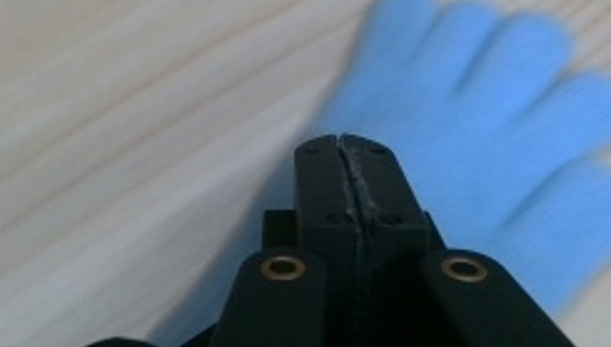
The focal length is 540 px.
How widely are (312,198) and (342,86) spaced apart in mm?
69

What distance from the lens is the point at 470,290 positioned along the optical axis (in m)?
0.070

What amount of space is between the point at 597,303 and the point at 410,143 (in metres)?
0.058

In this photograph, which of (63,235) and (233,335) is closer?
(233,335)

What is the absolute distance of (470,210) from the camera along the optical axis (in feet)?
0.453

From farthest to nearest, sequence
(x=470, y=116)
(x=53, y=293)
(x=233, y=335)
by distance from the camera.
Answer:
1. (x=470, y=116)
2. (x=53, y=293)
3. (x=233, y=335)

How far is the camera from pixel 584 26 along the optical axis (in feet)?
0.529

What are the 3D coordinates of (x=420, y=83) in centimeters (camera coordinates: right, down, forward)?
(3.2, -2.5, 15.2)

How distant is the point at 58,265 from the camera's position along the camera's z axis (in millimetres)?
130

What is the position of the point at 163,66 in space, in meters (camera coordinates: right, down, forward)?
(-0.041, -0.031, 0.152)

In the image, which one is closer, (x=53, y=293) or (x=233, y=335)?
(x=233, y=335)

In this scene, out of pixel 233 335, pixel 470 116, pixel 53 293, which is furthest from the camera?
pixel 470 116

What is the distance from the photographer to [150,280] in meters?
0.129

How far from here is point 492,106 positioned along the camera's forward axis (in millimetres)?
150

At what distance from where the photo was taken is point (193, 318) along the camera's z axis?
0.415 ft

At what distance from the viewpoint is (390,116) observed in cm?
14.8

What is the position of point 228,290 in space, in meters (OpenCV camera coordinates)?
(-0.018, 0.028, 0.129)

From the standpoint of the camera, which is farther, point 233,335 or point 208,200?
point 208,200

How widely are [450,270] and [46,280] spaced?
9.9cm

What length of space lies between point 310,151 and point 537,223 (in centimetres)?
6.5

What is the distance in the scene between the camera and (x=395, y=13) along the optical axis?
161mm

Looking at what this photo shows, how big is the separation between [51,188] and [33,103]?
2.7cm
